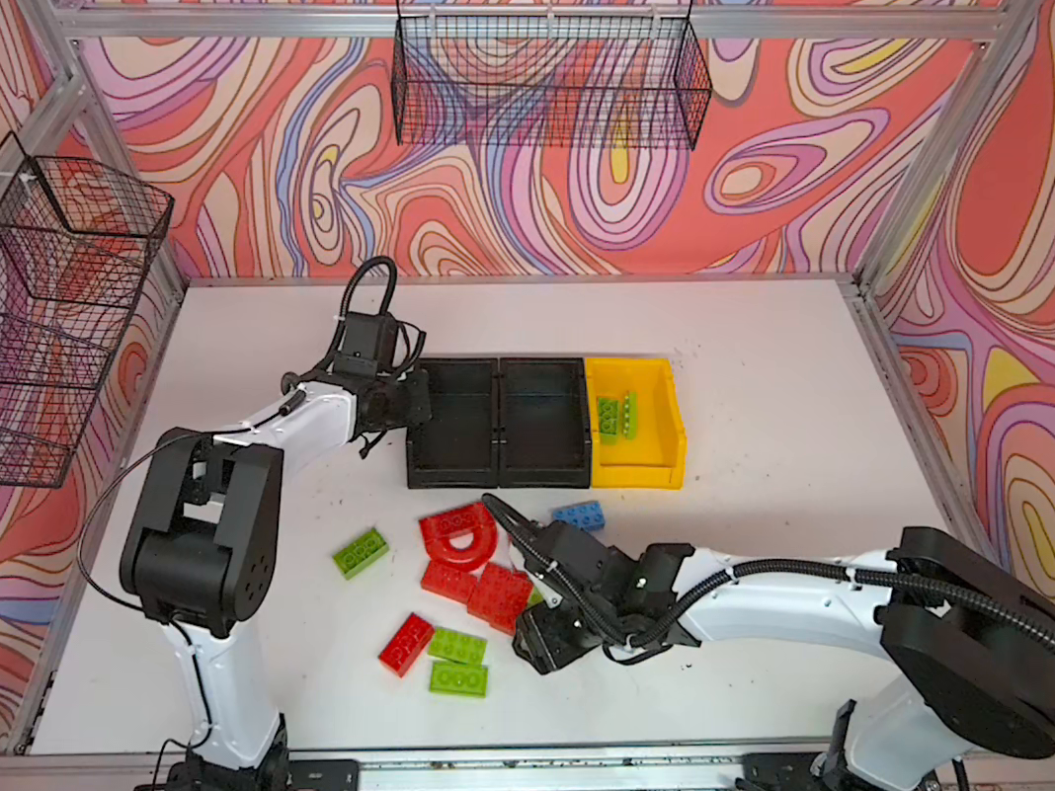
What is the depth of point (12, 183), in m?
0.797
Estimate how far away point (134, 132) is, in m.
1.047
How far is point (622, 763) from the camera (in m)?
0.783
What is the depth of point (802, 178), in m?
1.149
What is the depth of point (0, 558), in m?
0.820
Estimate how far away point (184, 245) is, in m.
1.217
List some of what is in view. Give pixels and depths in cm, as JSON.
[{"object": "red lego", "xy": [414, 633], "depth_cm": 83.7}]
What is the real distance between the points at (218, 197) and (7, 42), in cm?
34.2
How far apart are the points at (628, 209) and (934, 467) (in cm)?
59.7
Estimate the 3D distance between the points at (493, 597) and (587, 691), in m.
0.148
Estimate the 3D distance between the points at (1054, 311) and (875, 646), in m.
0.612
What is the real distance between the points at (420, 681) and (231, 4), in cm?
86.2
